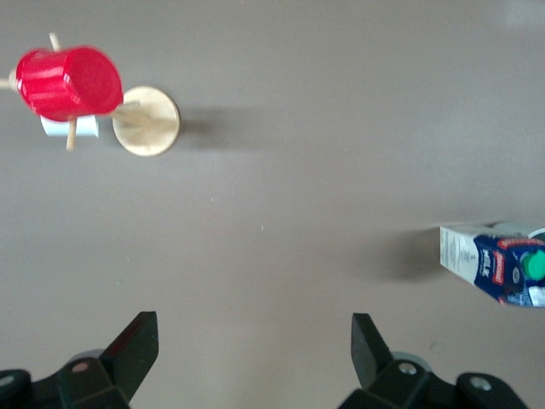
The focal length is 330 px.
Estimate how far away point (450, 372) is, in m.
0.633
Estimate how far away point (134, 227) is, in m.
0.639
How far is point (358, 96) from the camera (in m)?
0.585
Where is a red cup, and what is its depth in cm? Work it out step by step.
Pixel: (66, 84)
Edges: (67, 49), (71, 119)
Size in pixels = sqrt((71 - 67)^2 + (119 - 49)^2) = 70 px
True size: about 7.0 cm
Distance from the camera = focal length * true size / size in pixels = 330 * 7.0 / 70 = 33.0 cm
